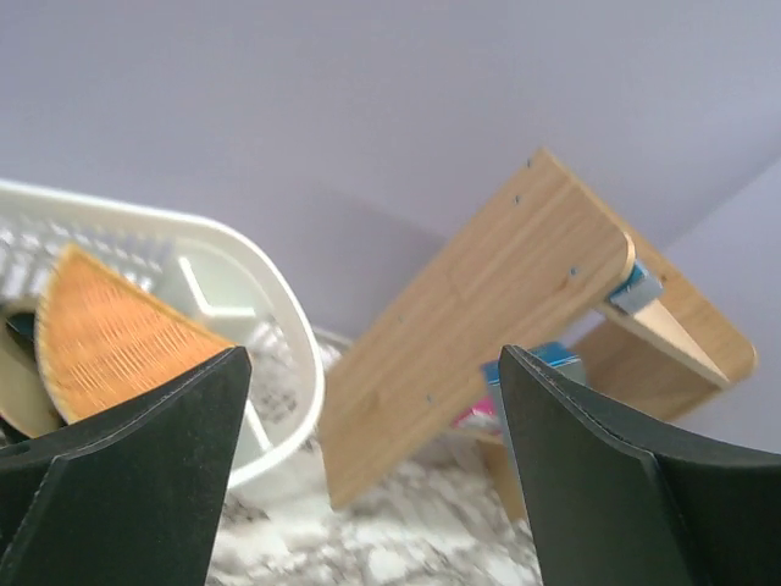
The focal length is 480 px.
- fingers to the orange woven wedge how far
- around 44.4 cm
